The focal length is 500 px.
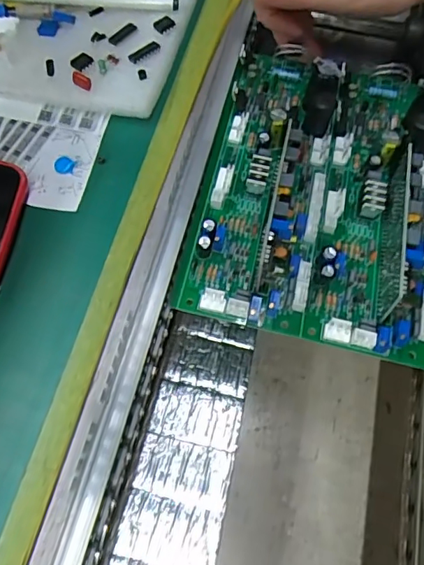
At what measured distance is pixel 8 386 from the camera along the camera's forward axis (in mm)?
217

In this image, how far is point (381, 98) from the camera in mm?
300

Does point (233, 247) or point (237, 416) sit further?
point (237, 416)

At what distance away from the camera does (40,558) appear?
0.194 metres

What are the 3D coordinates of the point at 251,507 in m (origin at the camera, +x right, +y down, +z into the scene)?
(0.023, 0.134, 0.314)

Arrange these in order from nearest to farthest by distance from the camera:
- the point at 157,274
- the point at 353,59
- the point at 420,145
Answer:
the point at 157,274, the point at 420,145, the point at 353,59

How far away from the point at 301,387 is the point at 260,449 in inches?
1.87

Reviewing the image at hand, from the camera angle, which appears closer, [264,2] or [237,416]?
[264,2]

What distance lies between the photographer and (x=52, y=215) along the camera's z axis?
0.253 meters

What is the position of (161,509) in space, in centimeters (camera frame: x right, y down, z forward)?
(-3.0, 13.1, 30.2)

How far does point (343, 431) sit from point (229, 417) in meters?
0.074

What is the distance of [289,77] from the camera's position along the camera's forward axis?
30.4 centimetres

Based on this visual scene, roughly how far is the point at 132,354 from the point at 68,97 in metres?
0.147

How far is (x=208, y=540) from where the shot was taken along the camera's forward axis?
11.71 inches

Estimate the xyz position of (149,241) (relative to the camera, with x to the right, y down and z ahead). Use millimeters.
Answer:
(-31, -20, 244)

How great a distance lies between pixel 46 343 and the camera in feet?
0.744

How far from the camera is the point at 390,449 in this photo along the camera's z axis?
1.058ft

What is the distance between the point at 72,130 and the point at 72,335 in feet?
0.388

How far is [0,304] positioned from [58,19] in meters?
0.179

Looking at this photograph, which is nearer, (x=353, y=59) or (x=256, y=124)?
(x=256, y=124)

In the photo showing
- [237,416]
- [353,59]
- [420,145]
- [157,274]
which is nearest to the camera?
[157,274]

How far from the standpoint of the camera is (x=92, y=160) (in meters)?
0.266

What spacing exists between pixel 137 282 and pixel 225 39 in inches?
6.82
